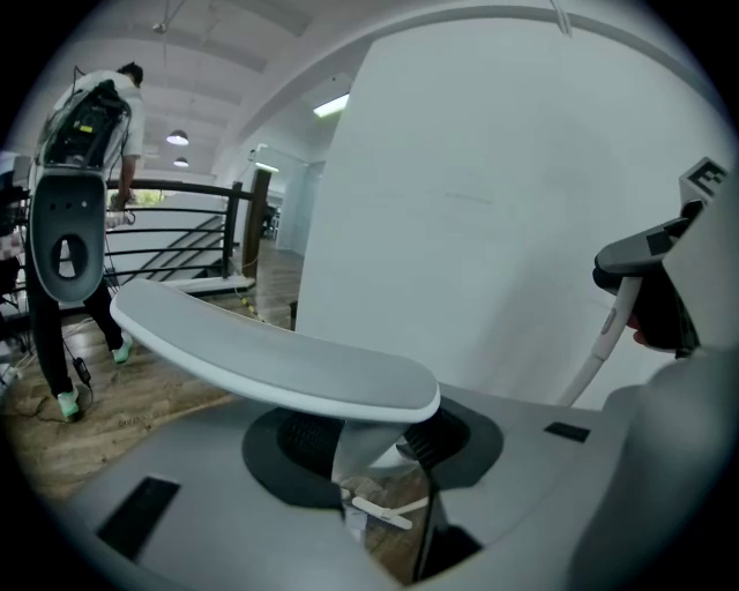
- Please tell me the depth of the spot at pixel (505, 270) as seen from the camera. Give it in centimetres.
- 37.0 centimetres
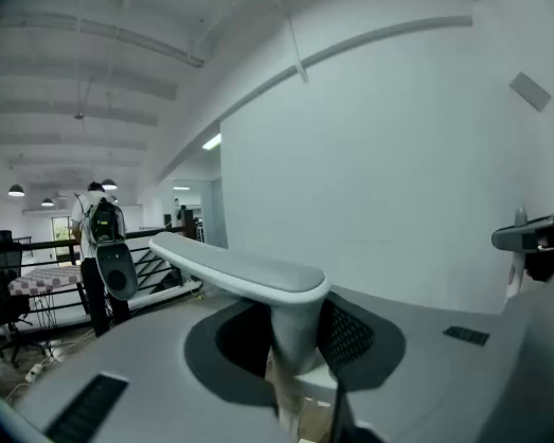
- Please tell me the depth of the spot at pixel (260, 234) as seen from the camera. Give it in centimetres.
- 118.7 centimetres
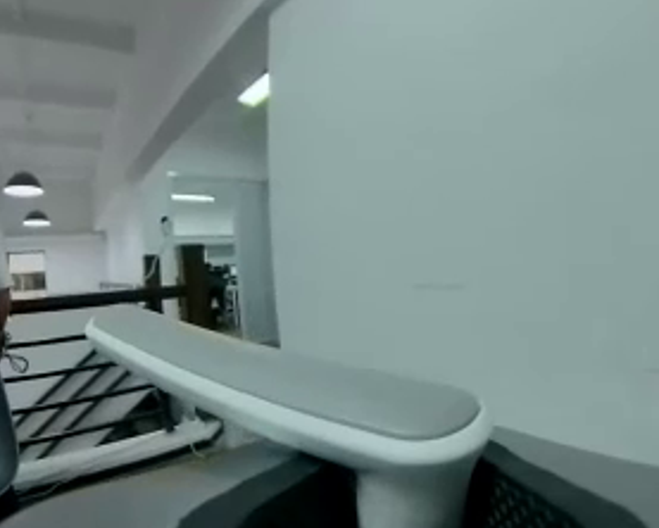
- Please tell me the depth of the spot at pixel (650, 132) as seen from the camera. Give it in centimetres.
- 37.5 centimetres
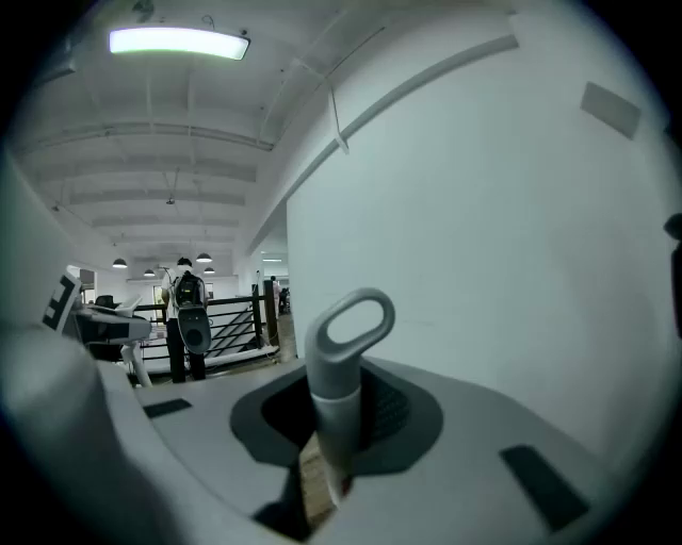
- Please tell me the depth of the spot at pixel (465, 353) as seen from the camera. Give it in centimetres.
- 46.7 centimetres
